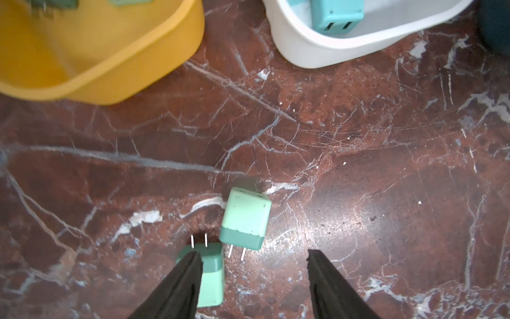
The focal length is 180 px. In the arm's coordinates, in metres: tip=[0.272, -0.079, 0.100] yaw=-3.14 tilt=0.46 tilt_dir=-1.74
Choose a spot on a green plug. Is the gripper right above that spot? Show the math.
Green plug: at (248, 205)
Going straight down, the gripper lands at: (247, 216)
Gap right in the image ≈ 0.001 m
Gap up in the image ≈ 0.010 m
Image right, in the arm's axes = (cos(yaw), sin(yaw)) = (cos(-3.14), sin(-3.14)) = (-1.000, -0.002)
Image up, in the arm's axes = (-sin(yaw), cos(yaw)) = (0.002, -1.000)
Move = gap right × image right + gap up × image up = 0.001 × (-1.000, -0.002) + 0.010 × (0.002, -1.000) = (-0.001, -0.010) m
New position = tip + move = (0.272, -0.079) + (-0.001, -0.010) = (0.271, -0.089) m
Distance to move = √((-0.001)² + (-0.010)²) = 0.010 m
Lined up (within 0.02 m)? 0.010 < 0.02, so yes
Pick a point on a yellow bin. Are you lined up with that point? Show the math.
Yellow bin: at (89, 54)
Going straight down, the gripper lands at: (247, 216)
Gap right in the image ≈ -0.150 m
Gap up in the image ≈ 0.142 m
Image right, in the arm's axes = (cos(yaw), sin(yaw)) = (cos(-3.14), sin(-3.14)) = (-1.000, -0.002)
Image up, in the arm's axes = (-sin(yaw), cos(yaw)) = (0.002, -1.000)
Move = gap right × image right + gap up × image up = -0.150 × (-1.000, -0.002) + 0.142 × (0.002, -1.000) = (0.150, -0.142) m
New position = tip + move = (0.272, -0.079) + (0.150, -0.142) = (0.422, -0.221) m
Distance to move = √(0.150² + (-0.142)²) = 0.207 m
Lined up (within 0.02 m)? 0.207 ≥ 0.02, so no
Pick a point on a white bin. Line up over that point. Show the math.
White bin: at (394, 18)
Going straight down, the gripper lands at: (247, 216)
Gap right in the image ≈ 0.153 m
Gap up in the image ≈ 0.185 m
Image right, in the arm's axes = (cos(yaw), sin(yaw)) = (cos(-3.14), sin(-3.14)) = (-1.000, -0.002)
Image up, in the arm's axes = (-sin(yaw), cos(yaw)) = (0.002, -1.000)
Move = gap right × image right + gap up × image up = 0.153 × (-1.000, -0.002) + 0.185 × (0.002, -1.000) = (-0.153, -0.185) m
New position = tip + move = (0.272, -0.079) + (-0.153, -0.185) = (0.119, -0.264) m
Distance to move = √((-0.153)² + (-0.185)²) = 0.240 m
Lined up to begin with (within 0.02 m)? 0.240 ≥ 0.02, so no
